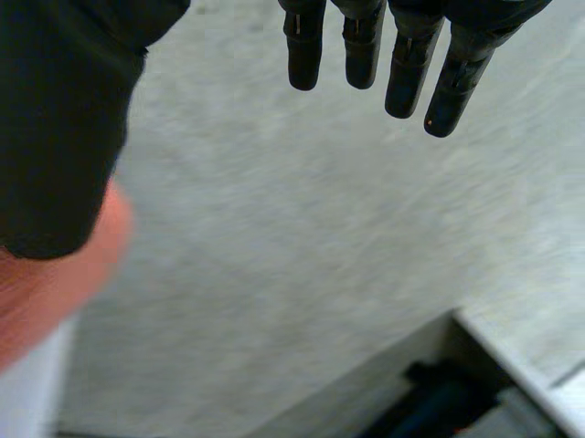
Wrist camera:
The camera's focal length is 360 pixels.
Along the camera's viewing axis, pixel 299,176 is 0.650 meters out.
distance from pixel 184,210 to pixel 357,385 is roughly 0.832 meters
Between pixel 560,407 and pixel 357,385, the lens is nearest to pixel 560,407.
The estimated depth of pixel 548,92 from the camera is 0.730 meters.
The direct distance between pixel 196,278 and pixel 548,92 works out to 0.804 meters.
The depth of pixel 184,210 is 0.613 meters.
